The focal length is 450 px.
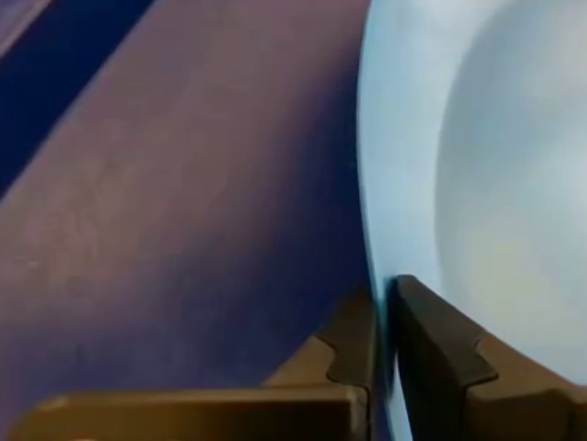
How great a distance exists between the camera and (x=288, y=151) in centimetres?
13.9

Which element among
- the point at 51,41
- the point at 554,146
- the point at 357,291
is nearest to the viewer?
the point at 357,291

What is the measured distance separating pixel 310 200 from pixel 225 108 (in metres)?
0.037

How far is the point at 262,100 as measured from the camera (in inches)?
5.45

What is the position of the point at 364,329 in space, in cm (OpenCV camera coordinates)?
(1.2, 1.8, 7.6)

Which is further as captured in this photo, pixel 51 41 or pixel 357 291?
pixel 51 41

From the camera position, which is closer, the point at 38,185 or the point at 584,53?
the point at 38,185

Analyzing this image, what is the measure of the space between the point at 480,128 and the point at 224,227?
3.42 inches

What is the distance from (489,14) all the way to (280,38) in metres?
0.067

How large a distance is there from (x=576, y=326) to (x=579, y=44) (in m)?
0.101

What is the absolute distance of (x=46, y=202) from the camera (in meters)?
0.123

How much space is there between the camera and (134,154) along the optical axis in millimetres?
129

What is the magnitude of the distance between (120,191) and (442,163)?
0.307ft

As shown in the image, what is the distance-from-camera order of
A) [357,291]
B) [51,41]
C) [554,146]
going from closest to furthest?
[357,291]
[51,41]
[554,146]

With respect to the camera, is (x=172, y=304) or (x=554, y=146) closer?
(x=172, y=304)

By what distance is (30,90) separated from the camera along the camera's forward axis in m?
0.120

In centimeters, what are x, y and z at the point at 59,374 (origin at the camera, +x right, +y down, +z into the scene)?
(-5.8, 3.9, 12.0)

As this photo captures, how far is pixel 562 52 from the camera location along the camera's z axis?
0.149 meters

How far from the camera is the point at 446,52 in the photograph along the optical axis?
13.3cm

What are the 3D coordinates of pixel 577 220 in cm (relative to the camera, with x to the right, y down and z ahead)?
(10.2, 0.0, 15.1)

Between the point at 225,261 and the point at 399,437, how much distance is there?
66mm

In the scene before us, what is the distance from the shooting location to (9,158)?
0.119m

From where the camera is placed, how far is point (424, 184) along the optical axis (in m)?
0.132
